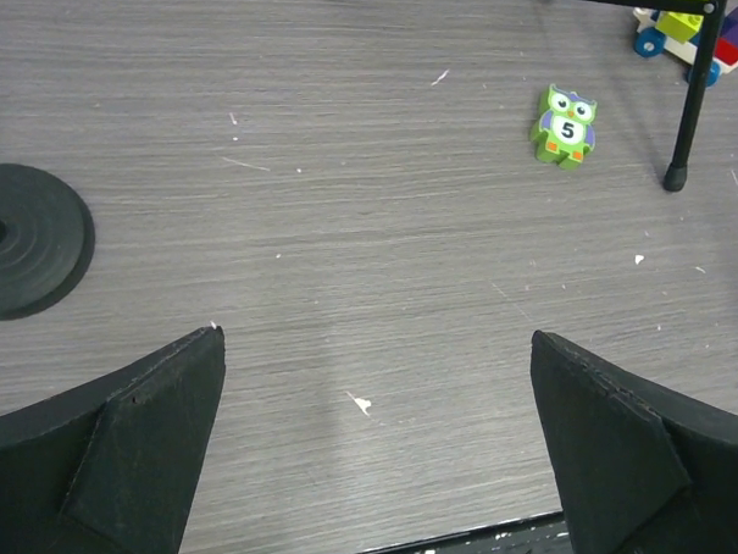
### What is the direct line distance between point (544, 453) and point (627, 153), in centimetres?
28.9 centimetres

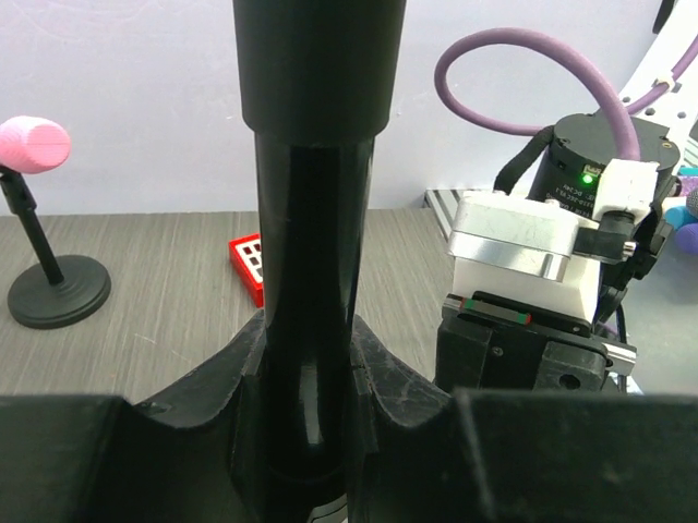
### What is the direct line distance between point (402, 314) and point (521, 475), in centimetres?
53.6 centimetres

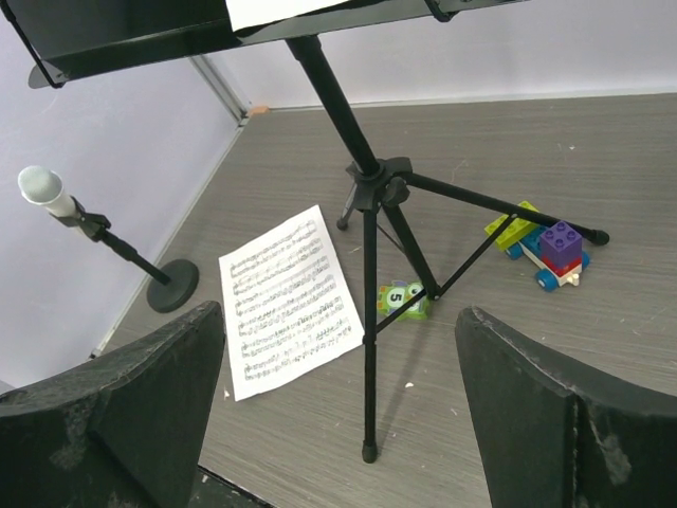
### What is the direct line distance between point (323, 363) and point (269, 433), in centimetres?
11.7 centimetres

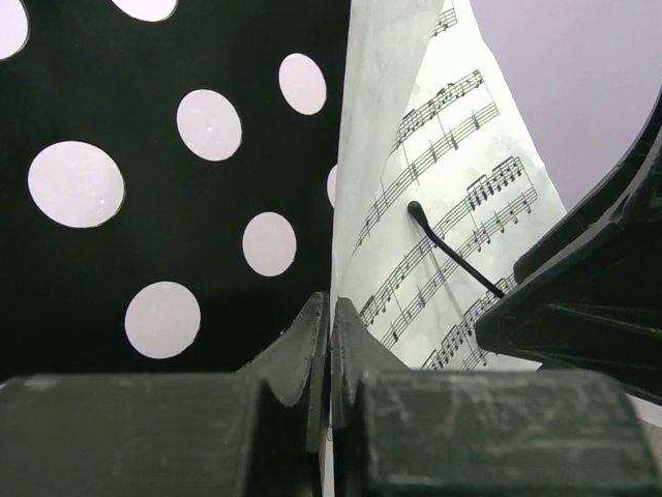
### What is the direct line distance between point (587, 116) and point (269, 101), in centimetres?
51.6 centimetres

